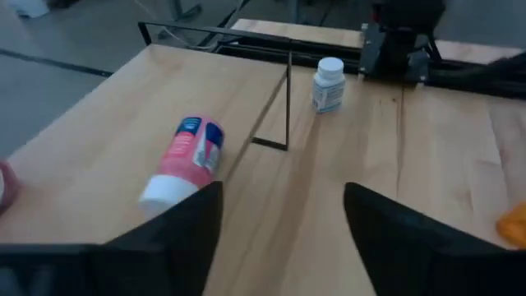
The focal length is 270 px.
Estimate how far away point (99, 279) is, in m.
0.035
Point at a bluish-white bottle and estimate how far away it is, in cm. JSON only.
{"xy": [329, 77], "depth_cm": 42.2}
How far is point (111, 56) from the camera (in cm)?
218.6
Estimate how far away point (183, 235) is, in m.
0.064
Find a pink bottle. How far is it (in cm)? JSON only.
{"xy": [191, 159], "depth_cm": 17.9}
